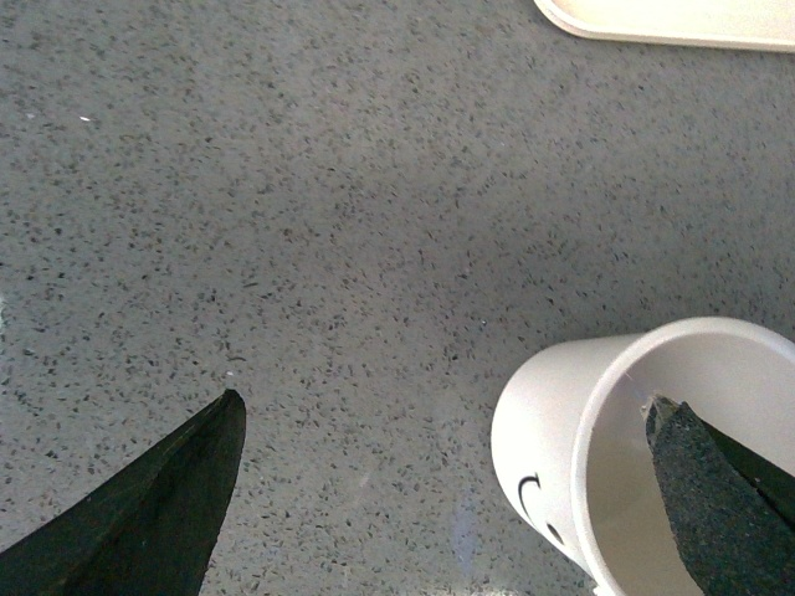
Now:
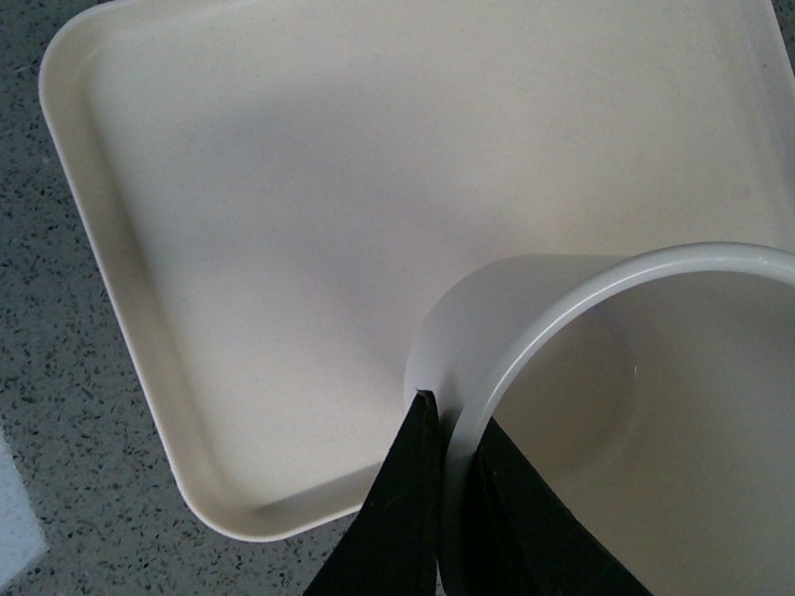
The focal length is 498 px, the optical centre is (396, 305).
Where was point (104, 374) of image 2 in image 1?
out of view
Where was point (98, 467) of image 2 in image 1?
out of view
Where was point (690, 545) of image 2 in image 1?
out of view
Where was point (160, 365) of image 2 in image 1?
out of view
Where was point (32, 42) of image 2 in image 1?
out of view
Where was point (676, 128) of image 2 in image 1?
out of view
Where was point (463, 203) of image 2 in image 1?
out of view
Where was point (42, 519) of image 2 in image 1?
out of view
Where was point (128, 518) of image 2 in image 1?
out of view
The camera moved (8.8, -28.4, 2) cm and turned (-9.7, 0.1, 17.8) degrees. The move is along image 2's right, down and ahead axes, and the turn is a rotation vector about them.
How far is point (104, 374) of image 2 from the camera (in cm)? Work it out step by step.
Match in image 1: out of view, so can't triangulate
Depth by eye ≈ 19.5 cm
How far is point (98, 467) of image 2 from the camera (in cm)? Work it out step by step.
Match in image 1: out of view, so can't triangulate
Depth by eye ≈ 19.4 cm
